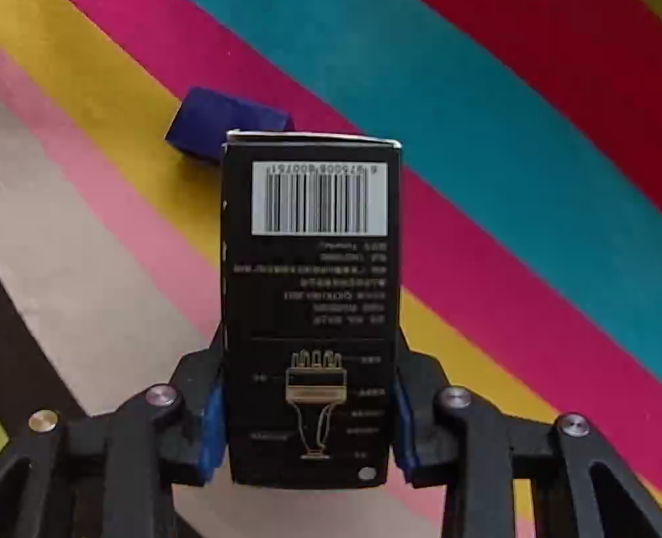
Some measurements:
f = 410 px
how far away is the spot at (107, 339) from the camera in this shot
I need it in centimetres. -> 15.8cm
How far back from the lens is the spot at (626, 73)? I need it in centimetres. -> 11.6cm
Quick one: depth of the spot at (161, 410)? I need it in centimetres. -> 7.2cm
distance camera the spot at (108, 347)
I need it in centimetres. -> 15.6cm
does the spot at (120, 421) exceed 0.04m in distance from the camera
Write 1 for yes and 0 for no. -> 1
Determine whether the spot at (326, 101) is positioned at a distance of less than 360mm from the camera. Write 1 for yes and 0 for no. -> 1
